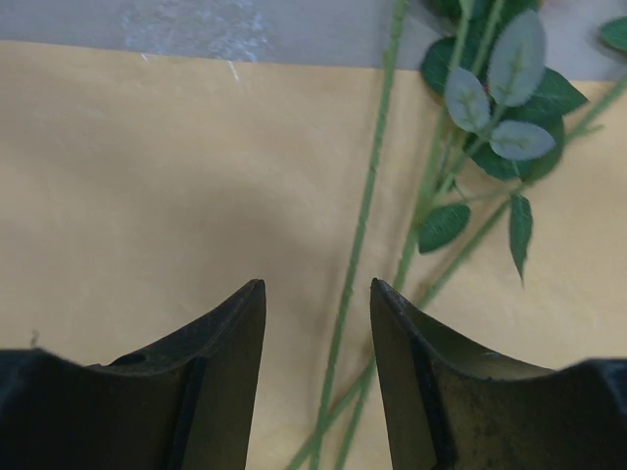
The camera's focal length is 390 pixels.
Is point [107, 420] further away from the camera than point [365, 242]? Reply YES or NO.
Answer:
NO.
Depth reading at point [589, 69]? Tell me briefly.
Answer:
Around 8.5 inches.
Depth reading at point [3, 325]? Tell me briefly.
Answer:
Roughly 8.2 inches.
